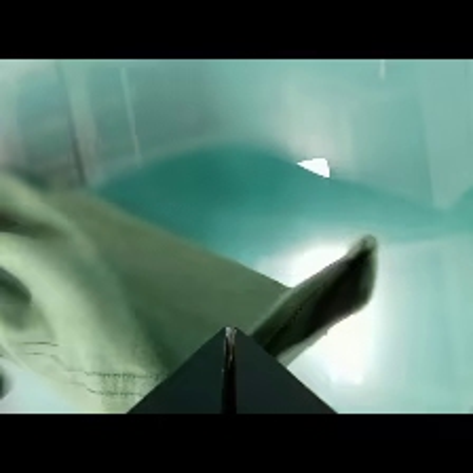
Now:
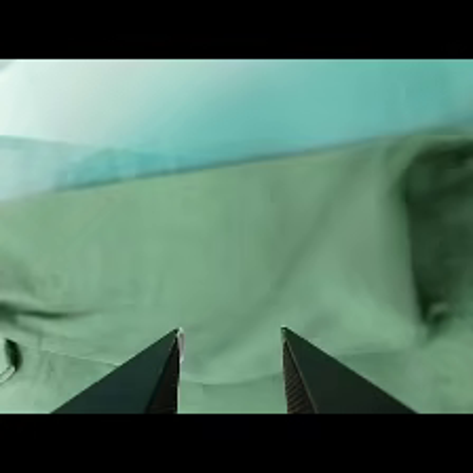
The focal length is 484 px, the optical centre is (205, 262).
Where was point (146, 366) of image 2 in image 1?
on the gripper
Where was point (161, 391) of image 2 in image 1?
on the gripper
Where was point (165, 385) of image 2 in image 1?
on the gripper
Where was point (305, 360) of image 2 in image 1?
on the gripper
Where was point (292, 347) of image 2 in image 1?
on the gripper
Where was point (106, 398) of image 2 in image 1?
on the gripper
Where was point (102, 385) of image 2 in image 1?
on the gripper
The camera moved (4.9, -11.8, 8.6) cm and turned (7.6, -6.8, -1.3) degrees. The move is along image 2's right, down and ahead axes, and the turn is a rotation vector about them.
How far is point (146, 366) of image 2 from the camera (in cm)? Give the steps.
In image 1: it moves with the camera, so can't triangulate
Depth by eye ≈ 13.3 cm
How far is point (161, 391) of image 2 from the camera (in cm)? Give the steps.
In image 1: it moves with the camera, so can't triangulate
Depth by eye ≈ 13.5 cm
